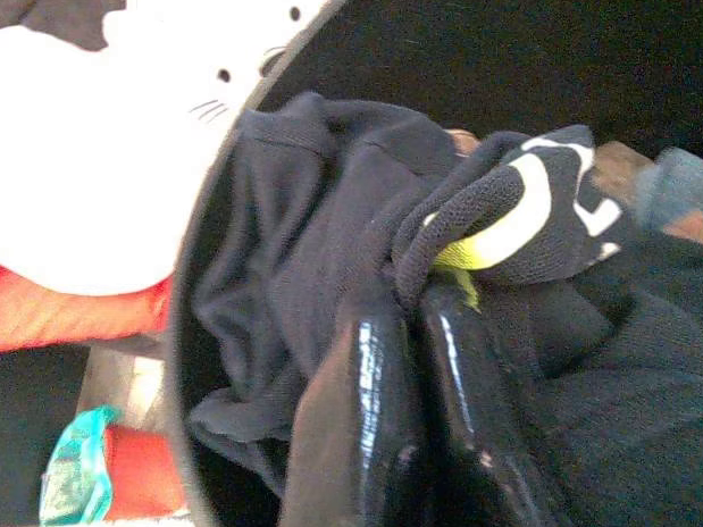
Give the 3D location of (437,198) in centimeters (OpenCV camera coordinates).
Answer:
(1.8, -1.4, 9.6)

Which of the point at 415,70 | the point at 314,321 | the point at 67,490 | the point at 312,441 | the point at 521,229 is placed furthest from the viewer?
the point at 67,490

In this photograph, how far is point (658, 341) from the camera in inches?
4.09

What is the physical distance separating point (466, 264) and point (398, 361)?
1.34 inches

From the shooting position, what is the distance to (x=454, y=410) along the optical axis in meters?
0.061

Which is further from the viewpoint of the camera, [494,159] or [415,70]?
[415,70]

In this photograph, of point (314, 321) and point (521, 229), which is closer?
point (521, 229)

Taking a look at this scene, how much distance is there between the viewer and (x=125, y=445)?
3.173 feet

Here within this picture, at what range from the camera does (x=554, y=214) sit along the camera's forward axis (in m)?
0.094

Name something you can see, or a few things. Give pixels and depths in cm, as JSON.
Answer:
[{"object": "dark garment", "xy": [503, 220], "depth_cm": 8.9}]

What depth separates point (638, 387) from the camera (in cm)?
9.0

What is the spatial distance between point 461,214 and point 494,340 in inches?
0.95

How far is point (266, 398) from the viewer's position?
150 mm

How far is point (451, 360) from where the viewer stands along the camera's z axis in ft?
0.218

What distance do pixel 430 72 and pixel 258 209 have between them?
135 mm

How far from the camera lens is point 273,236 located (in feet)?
0.529

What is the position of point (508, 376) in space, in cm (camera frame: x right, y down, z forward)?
(2.2, 1.6, 6.6)

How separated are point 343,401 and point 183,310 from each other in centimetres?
14.3
